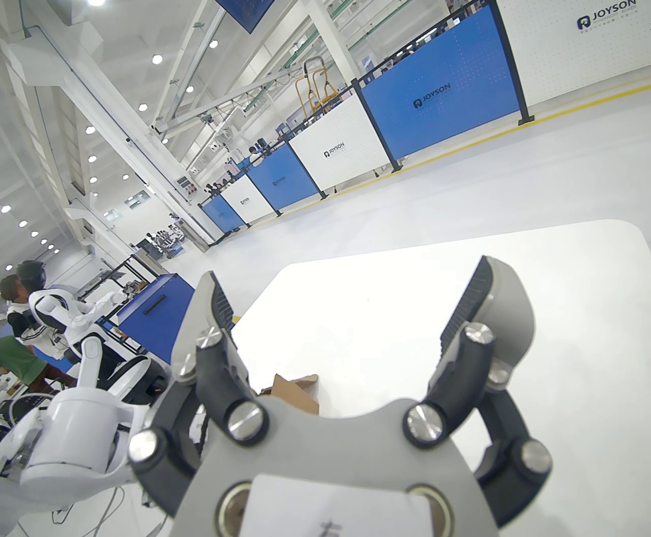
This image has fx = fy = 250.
**If I'm looking through this camera, how far away is point <267, 366>?
A. 5.4 feet
B. 1.9 feet
C. 3.2 feet**
B.

**What is the distance between point <92, 114> and point <605, 149>, measured point to point?
A. 12.3 feet
B. 20.2 feet
C. 33.0 feet**
B.

**Point <469, 163> is how far from point <356, 156>?
A. 14.8 feet
B. 5.8 feet
C. 9.3 feet**
B.

**Estimate depth: point <605, 149>.
A. 2.5 feet
B. 9.7 feet
C. 5.0 feet
D. 1.3 feet**
C.

**Guess how far point <171, 55> is from the lens.
A. 21.1 feet
B. 9.4 feet
C. 14.1 feet**
C.

**How far does point <243, 50> sit from point <267, 366>?
A. 30.8 feet
B. 19.8 feet
C. 47.9 feet
D. 12.8 feet**
B.

**Can you tell how far point <92, 114> is from the camera?
A. 36.9 feet
B. 66.8 feet
C. 20.4 feet
D. 11.3 feet**
D.

**Is point <356, 156> at a shallower depth than point <469, 163>?
A. No
B. Yes**
A.

